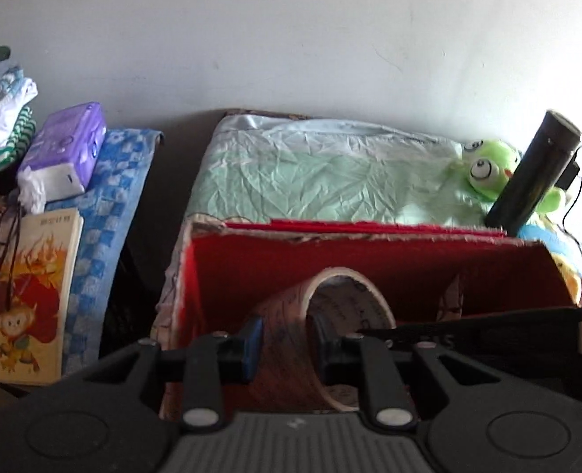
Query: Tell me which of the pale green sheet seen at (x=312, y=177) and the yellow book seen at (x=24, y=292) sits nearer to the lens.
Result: The yellow book
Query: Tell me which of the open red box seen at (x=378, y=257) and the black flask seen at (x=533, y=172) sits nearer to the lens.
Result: The open red box
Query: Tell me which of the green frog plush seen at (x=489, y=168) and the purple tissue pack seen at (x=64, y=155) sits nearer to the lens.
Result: The purple tissue pack
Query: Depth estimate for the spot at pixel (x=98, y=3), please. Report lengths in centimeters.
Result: 37.9 cm
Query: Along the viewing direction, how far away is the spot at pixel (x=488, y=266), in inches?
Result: 9.9 in
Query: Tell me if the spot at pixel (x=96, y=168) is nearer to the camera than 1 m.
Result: Yes
